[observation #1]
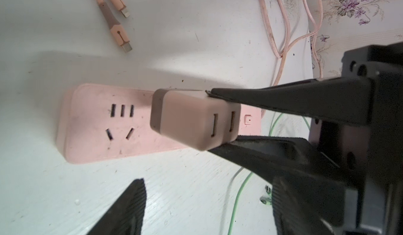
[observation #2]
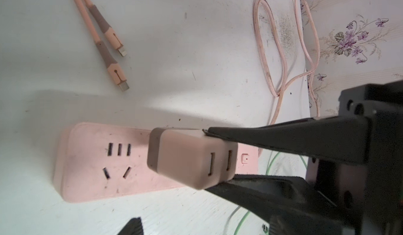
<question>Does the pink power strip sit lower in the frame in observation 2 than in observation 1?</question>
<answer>yes</answer>
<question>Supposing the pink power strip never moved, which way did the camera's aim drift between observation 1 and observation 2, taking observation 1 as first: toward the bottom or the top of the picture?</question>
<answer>the top</answer>
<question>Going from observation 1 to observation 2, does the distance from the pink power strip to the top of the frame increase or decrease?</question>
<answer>increase</answer>
